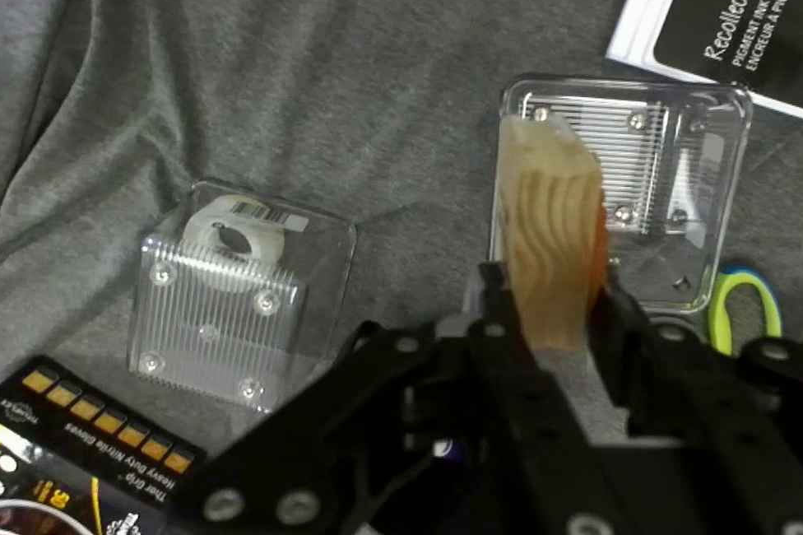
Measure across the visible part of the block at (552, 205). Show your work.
Physical size ~ 6.4 cm
Opposite edges: (547, 349), (555, 125)
Size in the image = sqrt((555 - 547)**2 + (349 - 125)**2) = 224 px
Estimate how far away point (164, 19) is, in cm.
32.2
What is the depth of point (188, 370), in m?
0.308
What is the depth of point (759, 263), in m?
0.350
